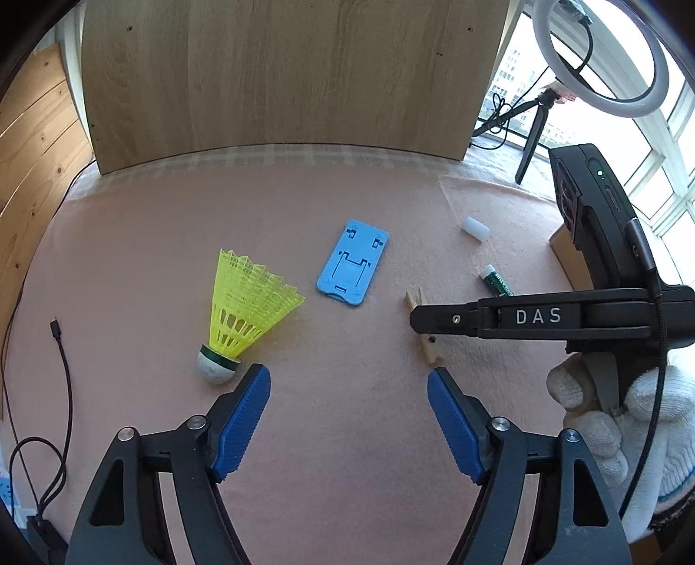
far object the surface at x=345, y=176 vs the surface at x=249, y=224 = surface at x=345, y=176
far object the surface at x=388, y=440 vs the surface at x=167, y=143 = surface at x=167, y=143
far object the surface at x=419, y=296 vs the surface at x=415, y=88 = surface at x=415, y=88
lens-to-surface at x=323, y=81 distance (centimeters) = 23.6
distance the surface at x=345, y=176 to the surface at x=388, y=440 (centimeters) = 25.8
